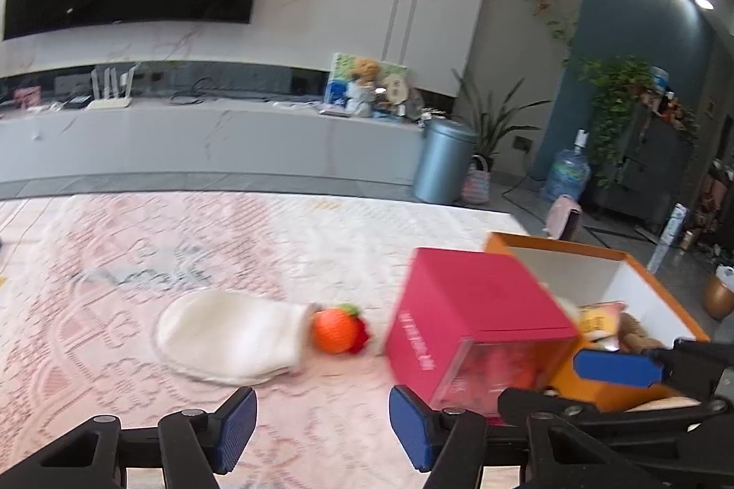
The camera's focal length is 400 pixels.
- Which one is closer up, the grey bin or the open orange box located at 632,262?
- the open orange box
- For a 6 cm opening, is the orange plush fruit narrow enough?
- yes
- which is nearer, the white fabric pouch or the red box located at 471,311
- the red box
